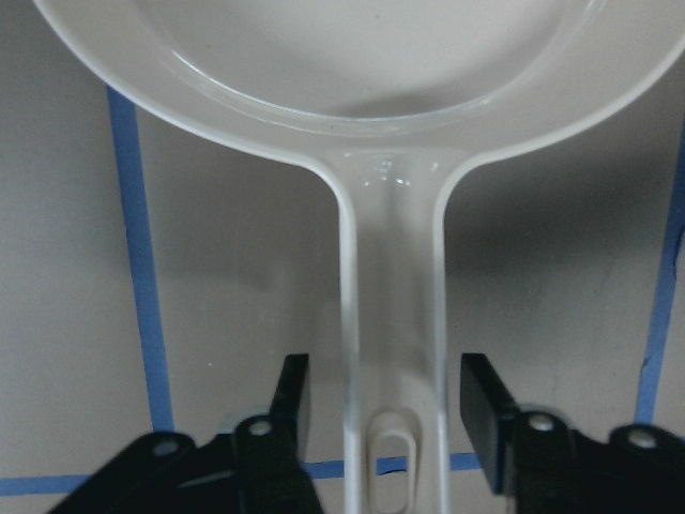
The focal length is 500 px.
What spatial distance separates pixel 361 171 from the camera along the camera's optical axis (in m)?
0.15

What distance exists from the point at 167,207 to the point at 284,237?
52 mm

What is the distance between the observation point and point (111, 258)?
220mm

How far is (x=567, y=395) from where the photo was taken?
0.25 meters

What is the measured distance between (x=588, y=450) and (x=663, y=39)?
121mm

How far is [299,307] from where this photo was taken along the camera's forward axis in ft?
0.75

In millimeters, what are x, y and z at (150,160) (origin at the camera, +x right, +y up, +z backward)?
(-85, 41, -213)

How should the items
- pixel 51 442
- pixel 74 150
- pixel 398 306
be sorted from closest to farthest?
pixel 398 306 < pixel 74 150 < pixel 51 442

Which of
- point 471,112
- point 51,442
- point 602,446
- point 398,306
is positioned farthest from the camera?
point 51,442

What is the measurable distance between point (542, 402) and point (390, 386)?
0.437 ft

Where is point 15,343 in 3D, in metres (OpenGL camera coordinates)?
(-0.151, -0.040, -0.225)

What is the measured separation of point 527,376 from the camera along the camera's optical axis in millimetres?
243

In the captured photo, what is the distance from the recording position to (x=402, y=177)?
5.84 inches

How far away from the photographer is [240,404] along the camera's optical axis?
0.24m

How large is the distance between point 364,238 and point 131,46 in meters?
0.09

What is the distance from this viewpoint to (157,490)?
8.9 cm

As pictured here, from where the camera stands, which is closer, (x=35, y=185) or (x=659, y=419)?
(x=35, y=185)

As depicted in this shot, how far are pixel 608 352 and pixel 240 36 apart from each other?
220mm

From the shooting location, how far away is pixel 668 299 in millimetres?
241

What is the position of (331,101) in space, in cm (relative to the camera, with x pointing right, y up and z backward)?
(-0.6, 5.6, -18.1)

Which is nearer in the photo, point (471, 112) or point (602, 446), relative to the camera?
point (602, 446)

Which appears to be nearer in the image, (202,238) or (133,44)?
(133,44)

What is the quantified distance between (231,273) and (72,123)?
9.2cm
